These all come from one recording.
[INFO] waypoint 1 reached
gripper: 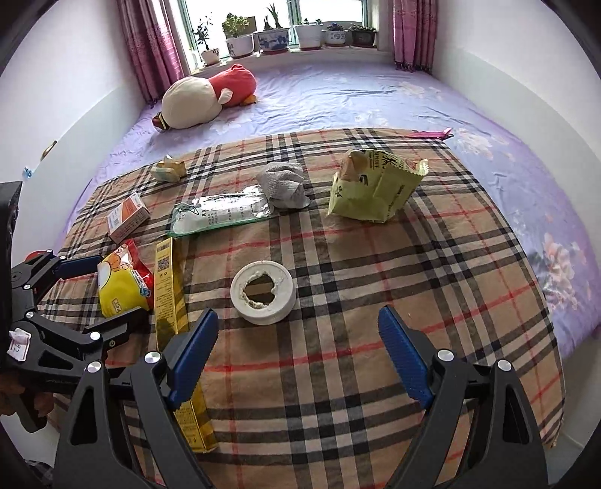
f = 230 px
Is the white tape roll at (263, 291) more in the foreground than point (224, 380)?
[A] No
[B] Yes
A
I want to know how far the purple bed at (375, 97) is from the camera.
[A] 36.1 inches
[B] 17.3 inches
A
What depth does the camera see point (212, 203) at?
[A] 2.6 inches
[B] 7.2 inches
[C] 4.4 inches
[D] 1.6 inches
B
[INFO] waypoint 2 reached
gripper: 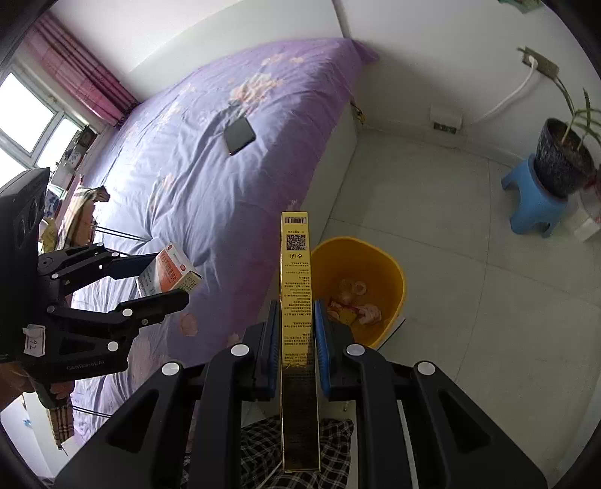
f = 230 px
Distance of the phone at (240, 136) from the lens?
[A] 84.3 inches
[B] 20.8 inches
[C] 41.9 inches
B
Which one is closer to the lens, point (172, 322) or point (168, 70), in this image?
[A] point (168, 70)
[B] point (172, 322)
B
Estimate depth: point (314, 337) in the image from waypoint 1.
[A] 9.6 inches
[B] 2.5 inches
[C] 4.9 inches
C
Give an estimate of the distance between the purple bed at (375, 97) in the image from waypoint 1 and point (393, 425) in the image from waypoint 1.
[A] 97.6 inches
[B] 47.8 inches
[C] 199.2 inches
B
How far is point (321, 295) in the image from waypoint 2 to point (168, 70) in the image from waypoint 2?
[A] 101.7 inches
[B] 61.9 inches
B
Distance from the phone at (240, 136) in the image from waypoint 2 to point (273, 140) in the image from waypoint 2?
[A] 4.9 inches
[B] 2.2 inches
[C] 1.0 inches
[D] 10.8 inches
A
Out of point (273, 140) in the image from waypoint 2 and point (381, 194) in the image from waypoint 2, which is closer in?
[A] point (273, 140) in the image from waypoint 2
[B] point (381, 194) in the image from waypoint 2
A
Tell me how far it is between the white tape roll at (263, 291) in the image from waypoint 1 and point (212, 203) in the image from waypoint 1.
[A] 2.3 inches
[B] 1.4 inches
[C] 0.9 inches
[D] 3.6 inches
D
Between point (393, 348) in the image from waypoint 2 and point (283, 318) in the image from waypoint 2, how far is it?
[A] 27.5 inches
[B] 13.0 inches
A
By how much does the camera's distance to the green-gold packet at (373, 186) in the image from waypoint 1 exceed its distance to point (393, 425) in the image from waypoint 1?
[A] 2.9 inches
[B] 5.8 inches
A
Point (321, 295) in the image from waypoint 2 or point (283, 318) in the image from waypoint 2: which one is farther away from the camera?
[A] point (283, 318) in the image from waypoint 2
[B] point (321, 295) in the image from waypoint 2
B
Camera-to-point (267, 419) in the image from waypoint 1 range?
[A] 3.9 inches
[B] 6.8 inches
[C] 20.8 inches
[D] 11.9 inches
A
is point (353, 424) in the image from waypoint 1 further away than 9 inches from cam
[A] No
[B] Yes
A
